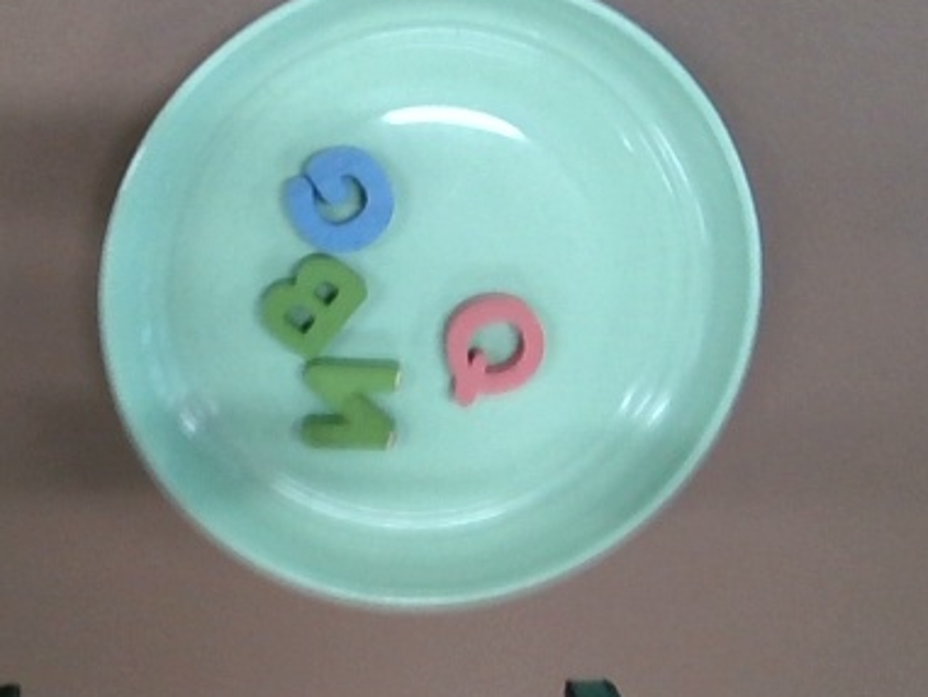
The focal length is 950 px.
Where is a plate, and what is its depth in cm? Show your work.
Location: (622, 210)
Endpoints: (101, 287), (761, 287)
Apparent span = 761 - 101 = 660 px
Real span ≈ 19.5 cm
Depth = focal length × real span / apparent span = 950 × 19.5 / 660 = 28.1 cm
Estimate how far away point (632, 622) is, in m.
0.34
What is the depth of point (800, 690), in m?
0.36
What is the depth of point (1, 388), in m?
0.30
